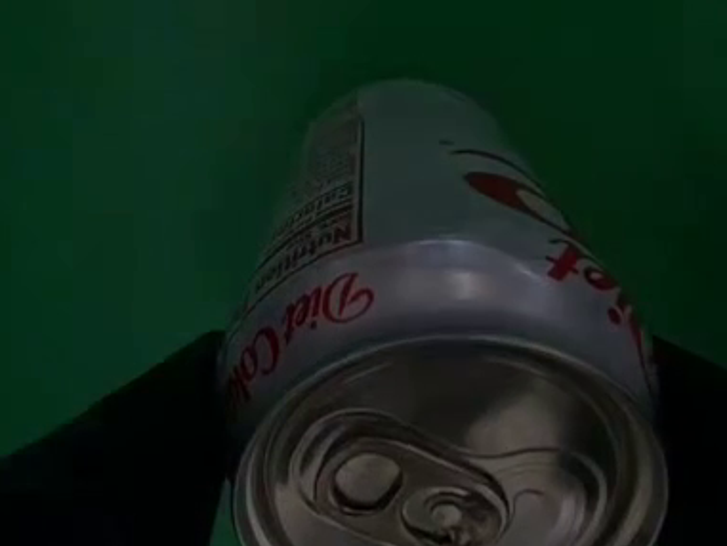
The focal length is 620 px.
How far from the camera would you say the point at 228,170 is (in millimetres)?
191

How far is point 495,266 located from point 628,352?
0.069ft

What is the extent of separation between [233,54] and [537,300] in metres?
0.144

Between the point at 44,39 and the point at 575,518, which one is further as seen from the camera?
the point at 44,39

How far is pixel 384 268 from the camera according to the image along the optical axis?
74 millimetres

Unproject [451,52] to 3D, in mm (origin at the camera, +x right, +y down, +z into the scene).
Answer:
(27, -67, 186)

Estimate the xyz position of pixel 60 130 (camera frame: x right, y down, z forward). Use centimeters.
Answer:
(-9.3, -4.4, 18.7)

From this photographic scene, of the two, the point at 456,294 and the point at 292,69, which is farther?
the point at 292,69

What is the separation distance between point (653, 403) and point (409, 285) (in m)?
0.038

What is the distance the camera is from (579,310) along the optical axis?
0.242 feet

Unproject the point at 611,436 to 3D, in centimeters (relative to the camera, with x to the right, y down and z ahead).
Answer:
(2.9, 1.9, 7.4)

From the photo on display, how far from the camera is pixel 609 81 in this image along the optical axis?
7.48 inches

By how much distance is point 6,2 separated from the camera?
178 mm

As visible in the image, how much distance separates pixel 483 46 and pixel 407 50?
0.023m

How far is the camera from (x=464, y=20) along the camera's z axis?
184 millimetres

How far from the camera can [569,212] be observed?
0.651ft

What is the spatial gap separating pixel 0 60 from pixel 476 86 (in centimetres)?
14.4

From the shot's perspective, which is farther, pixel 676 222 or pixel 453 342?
pixel 676 222

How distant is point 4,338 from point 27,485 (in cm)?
16.7

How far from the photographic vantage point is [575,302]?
0.074 metres

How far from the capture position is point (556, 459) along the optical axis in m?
0.075
